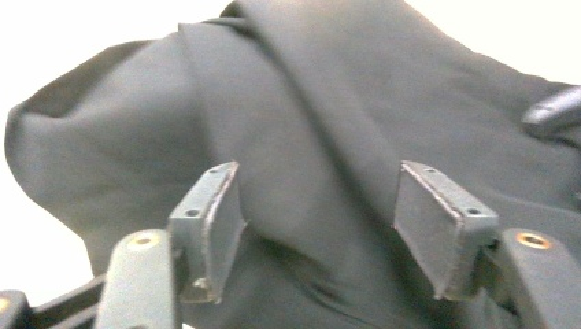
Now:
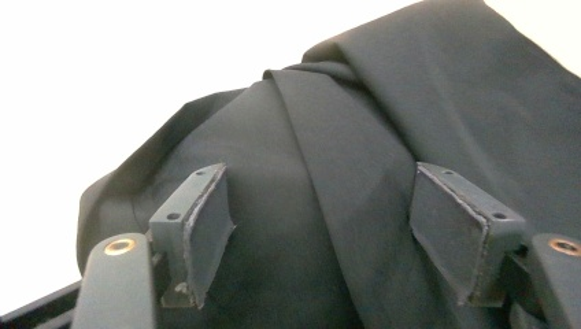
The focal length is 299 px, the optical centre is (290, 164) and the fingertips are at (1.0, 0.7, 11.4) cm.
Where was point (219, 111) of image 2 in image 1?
[135, 58]
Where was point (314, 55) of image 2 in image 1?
[230, 11]
